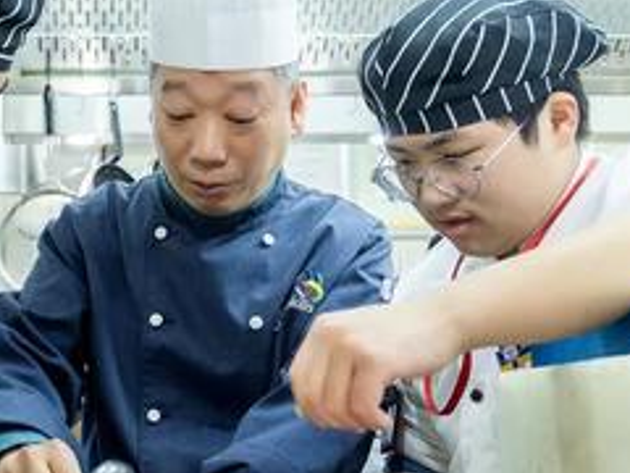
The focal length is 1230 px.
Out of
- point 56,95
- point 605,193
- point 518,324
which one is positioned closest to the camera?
point 518,324

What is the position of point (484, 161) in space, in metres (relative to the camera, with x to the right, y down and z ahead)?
(0.19, -0.09, 1.46)

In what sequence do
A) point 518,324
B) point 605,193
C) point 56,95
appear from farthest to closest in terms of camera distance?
1. point 56,95
2. point 605,193
3. point 518,324

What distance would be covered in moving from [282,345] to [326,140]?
43.6 inches

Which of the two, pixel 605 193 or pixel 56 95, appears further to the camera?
pixel 56 95

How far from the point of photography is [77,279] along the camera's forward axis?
1615 millimetres

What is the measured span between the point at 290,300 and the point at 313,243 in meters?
0.09

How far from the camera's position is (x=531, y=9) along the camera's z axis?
58.7 inches

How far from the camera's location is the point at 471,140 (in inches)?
57.4

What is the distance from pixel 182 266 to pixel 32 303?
0.67ft

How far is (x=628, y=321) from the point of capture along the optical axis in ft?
3.34

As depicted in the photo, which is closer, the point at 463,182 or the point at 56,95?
the point at 463,182

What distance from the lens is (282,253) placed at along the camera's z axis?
1.59 m

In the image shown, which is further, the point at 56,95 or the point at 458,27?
the point at 56,95

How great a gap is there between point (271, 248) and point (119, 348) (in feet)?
0.77

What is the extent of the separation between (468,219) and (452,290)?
0.55 meters

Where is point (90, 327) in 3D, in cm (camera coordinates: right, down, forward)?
(-30, 12, 161)

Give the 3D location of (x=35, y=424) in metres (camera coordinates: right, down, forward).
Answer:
(-0.32, 0.22, 1.41)

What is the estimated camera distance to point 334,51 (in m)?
2.49

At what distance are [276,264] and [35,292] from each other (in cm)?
32

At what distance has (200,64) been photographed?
155 centimetres

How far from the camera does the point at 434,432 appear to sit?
1598 mm

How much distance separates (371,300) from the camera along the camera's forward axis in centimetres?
160
